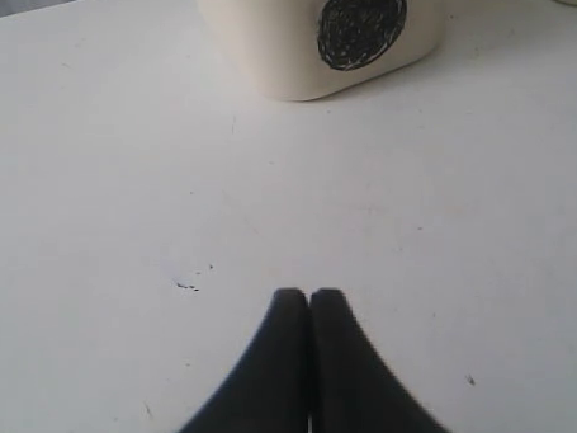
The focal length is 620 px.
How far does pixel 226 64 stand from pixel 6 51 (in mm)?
253

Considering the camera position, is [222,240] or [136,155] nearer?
[222,240]

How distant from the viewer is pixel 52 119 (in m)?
0.511

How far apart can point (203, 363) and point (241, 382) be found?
230 mm

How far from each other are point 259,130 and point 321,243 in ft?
0.422

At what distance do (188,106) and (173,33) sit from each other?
137mm

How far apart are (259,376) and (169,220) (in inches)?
12.42

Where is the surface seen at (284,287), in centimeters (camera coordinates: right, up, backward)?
(-0.2, -3.7, -33.3)

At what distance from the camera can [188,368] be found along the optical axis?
30.7 cm

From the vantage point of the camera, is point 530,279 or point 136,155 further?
point 136,155

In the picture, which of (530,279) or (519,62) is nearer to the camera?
(530,279)

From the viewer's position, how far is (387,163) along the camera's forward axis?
396 mm

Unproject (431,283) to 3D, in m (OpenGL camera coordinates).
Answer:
(0.072, -0.034, -0.318)

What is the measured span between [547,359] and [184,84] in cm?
35.6

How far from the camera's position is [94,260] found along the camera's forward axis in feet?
1.240

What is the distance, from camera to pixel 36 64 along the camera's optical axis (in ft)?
1.951

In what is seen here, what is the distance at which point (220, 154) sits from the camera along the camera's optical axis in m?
0.437

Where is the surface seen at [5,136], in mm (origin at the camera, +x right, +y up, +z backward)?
(-227, 65, -505)

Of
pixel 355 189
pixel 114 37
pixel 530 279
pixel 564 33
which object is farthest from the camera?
pixel 114 37

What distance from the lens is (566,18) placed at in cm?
48.2

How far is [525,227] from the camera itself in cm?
33.5

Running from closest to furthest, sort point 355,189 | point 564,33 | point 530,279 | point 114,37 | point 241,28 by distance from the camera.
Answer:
point 530,279
point 355,189
point 241,28
point 564,33
point 114,37

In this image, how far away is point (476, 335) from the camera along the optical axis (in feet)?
0.954
